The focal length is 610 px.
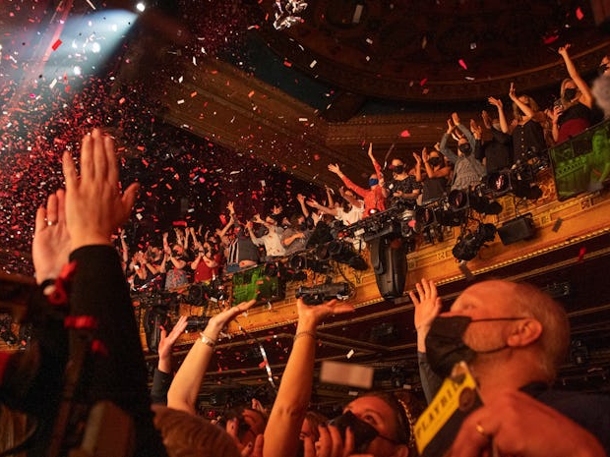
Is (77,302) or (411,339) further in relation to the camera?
(411,339)

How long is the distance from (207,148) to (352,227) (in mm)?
5653

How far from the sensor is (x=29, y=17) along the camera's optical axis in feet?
28.9

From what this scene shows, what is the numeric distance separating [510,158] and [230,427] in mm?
3943

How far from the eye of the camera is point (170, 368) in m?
2.35

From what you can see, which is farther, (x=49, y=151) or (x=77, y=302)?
(x=49, y=151)

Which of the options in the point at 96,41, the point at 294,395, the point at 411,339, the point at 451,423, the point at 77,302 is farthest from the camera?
the point at 96,41

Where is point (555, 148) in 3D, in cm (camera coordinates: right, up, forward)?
(191, 61, 468)

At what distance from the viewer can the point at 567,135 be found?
4713mm

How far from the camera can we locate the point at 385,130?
1156 centimetres

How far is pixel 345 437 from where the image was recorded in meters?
1.81

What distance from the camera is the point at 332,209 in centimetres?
711

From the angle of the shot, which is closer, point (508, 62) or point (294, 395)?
point (294, 395)

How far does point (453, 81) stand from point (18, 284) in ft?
37.4

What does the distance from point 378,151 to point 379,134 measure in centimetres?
35

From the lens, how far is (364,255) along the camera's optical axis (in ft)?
21.1

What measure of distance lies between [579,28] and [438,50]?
2359mm

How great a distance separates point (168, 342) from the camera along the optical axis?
2.44 m

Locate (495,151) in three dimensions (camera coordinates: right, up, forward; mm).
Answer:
(1655, 667, 5336)

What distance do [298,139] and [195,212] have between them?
2.34 m

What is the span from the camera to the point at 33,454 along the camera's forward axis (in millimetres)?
754

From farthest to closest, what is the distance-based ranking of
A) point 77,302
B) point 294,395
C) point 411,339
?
point 411,339
point 294,395
point 77,302

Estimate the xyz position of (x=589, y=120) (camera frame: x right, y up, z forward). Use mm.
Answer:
(2189, 832, 4712)
